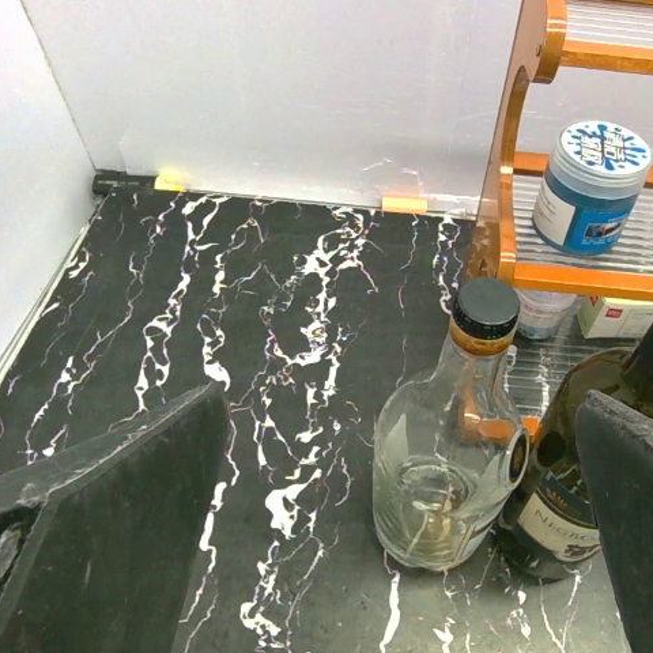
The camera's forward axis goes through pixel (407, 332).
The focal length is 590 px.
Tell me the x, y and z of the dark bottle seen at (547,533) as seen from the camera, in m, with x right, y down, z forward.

(0.086, 0.124, 0.360)

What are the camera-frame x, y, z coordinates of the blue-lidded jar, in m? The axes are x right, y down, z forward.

(0.122, -0.109, 0.371)

